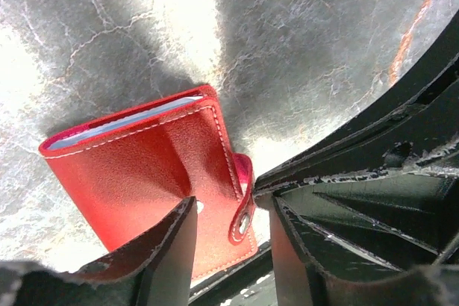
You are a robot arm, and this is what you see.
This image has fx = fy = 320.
Measured along the approach axis, the fingertips are short of the small red wallet by 0.9 cm.
The left-right offset of the small red wallet with respect to the end effector is 3.7 cm to the left.
